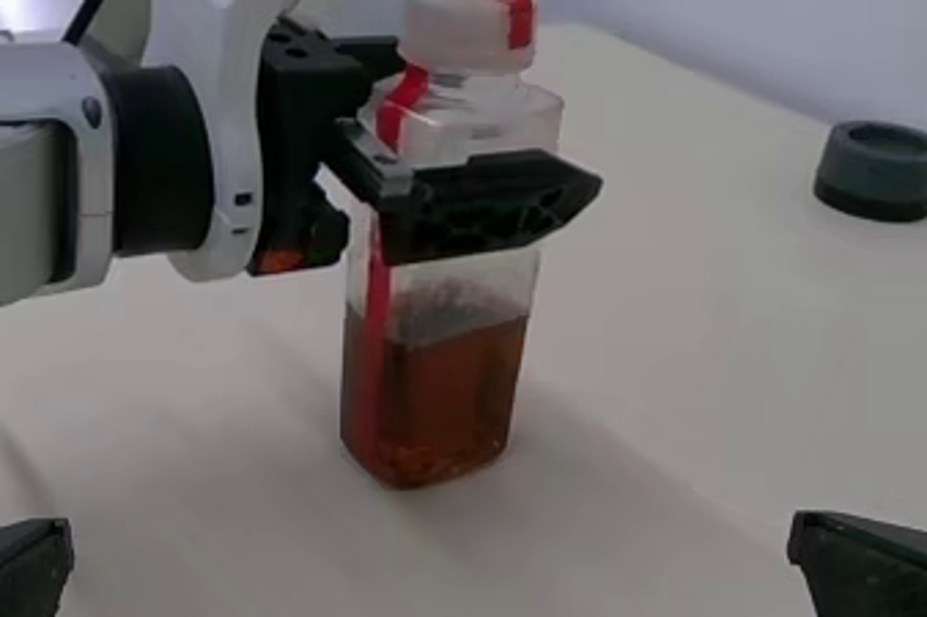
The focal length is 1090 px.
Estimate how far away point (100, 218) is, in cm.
28.3
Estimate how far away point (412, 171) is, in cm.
30.7
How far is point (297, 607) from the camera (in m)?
0.34
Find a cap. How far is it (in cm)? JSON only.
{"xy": [464, 23], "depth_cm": 30.8}
